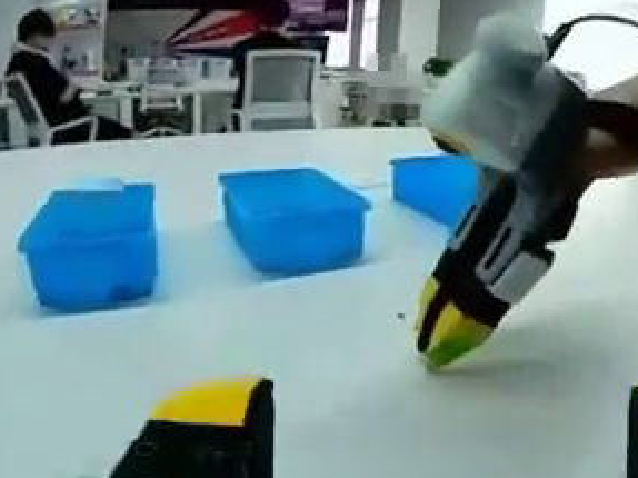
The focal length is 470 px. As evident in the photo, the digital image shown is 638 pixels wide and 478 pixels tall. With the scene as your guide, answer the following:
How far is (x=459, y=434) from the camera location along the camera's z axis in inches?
8.83

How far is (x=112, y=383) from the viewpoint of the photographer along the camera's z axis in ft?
0.86

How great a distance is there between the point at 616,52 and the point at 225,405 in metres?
5.04

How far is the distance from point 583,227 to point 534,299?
0.23 meters

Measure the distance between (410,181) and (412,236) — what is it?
0.379 ft

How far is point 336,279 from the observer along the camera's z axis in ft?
1.33

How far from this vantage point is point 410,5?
183.12 inches

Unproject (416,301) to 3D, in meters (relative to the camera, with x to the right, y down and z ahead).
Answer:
(0.076, 0.050, 0.364)

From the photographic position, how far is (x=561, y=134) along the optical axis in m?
0.20

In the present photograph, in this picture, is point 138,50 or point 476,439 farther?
point 138,50

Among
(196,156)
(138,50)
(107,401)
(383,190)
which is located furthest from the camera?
(138,50)

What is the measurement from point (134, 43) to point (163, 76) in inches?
21.63

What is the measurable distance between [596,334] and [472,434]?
0.478ft

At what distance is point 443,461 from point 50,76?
104.25 inches

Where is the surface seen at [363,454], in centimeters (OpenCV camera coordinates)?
(1.7, 10.8, 21.7)

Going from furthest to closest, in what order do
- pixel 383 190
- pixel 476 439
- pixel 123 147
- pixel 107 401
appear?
pixel 123 147 > pixel 383 190 > pixel 107 401 > pixel 476 439

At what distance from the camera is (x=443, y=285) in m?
0.28

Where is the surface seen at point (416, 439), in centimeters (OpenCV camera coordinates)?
(4.5, 10.4, 22.4)

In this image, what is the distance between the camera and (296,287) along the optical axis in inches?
15.41

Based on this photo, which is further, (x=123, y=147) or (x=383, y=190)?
(x=123, y=147)

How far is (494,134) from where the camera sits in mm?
215

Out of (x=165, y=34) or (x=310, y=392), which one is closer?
(x=310, y=392)

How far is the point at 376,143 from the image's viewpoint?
1.06m
